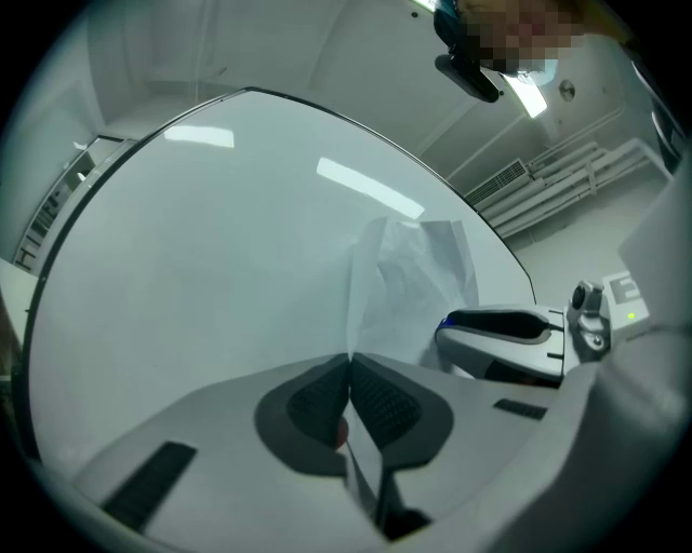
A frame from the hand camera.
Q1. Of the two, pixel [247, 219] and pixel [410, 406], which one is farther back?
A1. Pixel [247, 219].

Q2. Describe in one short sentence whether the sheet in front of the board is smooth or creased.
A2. The sheet is creased.

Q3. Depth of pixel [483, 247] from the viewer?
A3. 0.296 m.

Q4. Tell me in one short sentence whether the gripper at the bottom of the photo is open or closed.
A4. The gripper is closed, with its fingertips together.

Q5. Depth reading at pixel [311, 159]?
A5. 0.170 m.

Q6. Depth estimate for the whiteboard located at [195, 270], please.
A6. 0.087 m.

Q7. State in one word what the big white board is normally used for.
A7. Writing

